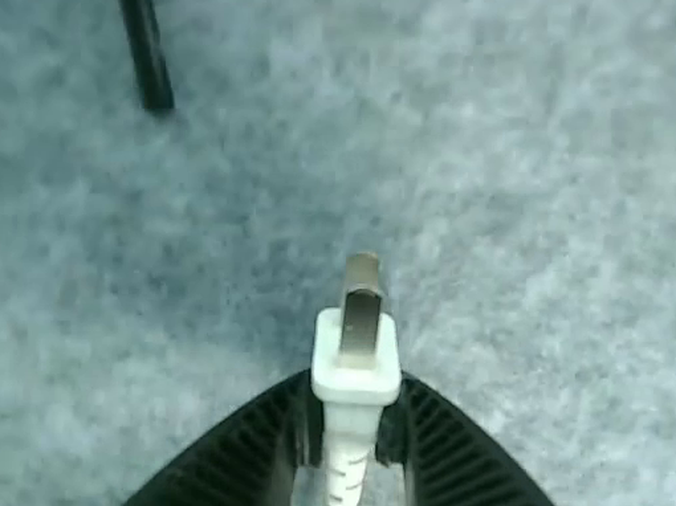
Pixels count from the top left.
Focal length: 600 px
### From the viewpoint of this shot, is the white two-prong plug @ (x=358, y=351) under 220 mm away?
yes

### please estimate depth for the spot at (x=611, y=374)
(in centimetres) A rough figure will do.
about 12 cm

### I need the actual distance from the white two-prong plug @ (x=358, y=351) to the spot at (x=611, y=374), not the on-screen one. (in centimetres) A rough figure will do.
about 6 cm

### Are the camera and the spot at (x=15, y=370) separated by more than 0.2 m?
no

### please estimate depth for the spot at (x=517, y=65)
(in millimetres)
about 104 mm

